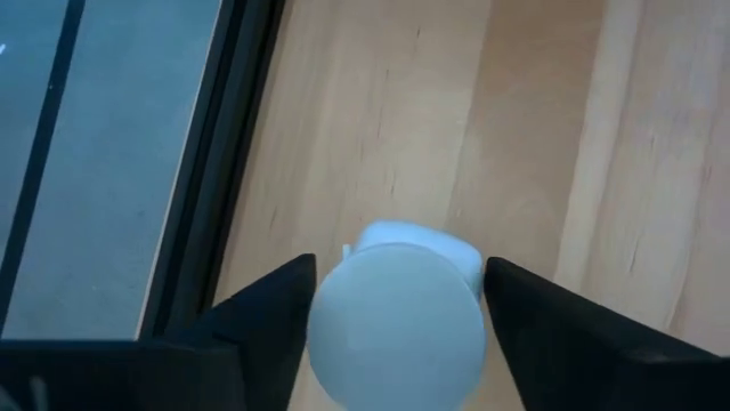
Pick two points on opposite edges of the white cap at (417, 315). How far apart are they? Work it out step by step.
Physical size ≈ 3.7 cm
Edges: (309, 315), (481, 315)
Size in pixels = 481 - 309 = 172 px
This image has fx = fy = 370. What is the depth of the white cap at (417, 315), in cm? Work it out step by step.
Distance from the camera = focal length × physical size / size in pixels = 370 × 3.7 / 172 = 8.0 cm
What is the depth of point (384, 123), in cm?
16.7
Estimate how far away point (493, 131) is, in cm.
15.8
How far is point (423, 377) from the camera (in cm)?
7.8
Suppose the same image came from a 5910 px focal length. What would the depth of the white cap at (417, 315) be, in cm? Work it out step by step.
Distance from the camera = focal length × physical size / size in pixels = 5910 × 3.7 / 172 = 127.1 cm
